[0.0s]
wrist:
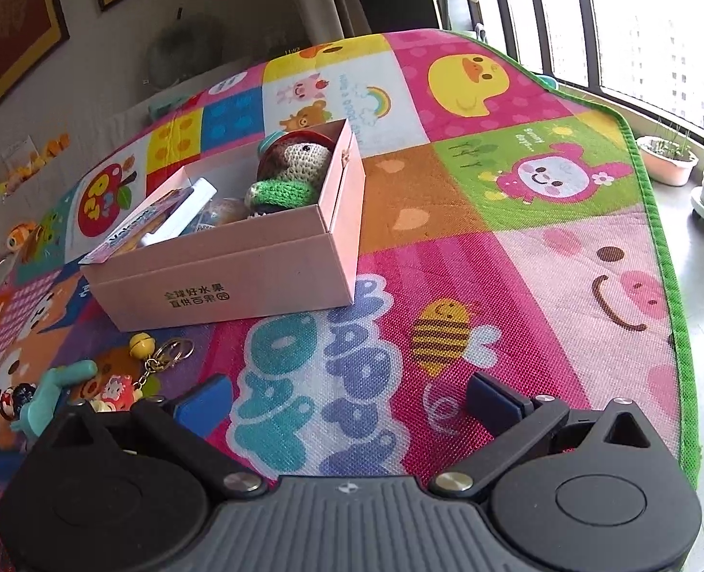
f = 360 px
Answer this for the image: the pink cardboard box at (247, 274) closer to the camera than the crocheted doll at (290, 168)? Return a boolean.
True
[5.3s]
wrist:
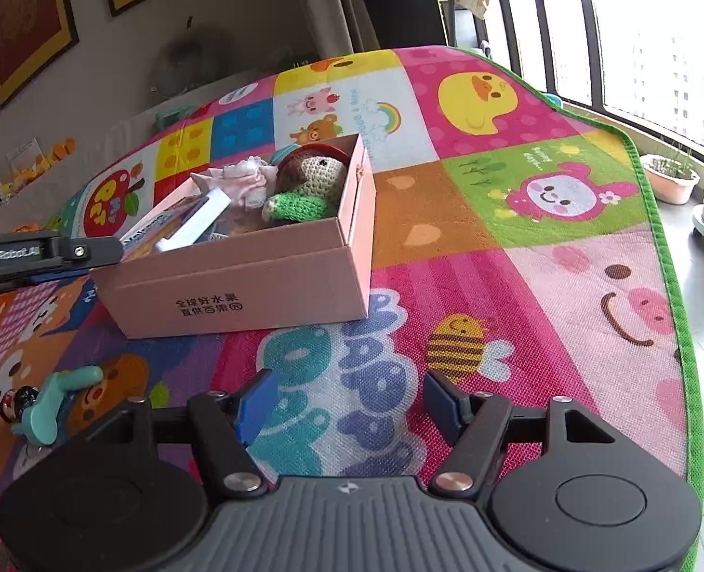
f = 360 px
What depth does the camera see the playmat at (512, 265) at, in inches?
9.0
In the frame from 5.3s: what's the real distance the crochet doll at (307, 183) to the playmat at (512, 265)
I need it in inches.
6.1
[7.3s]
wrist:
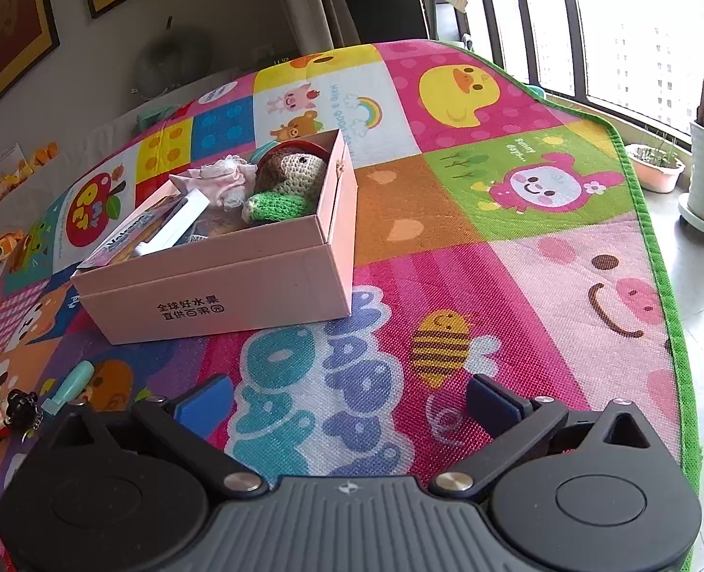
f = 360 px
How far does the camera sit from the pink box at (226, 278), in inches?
7.7
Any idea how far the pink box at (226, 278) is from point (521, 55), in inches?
135.1
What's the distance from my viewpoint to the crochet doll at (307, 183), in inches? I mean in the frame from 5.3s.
10.0
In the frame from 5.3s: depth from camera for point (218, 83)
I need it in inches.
39.7
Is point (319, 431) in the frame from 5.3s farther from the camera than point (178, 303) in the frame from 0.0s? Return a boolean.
False
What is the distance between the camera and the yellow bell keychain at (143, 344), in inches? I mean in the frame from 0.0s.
8.6
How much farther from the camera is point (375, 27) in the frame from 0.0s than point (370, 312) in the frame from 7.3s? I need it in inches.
22.7
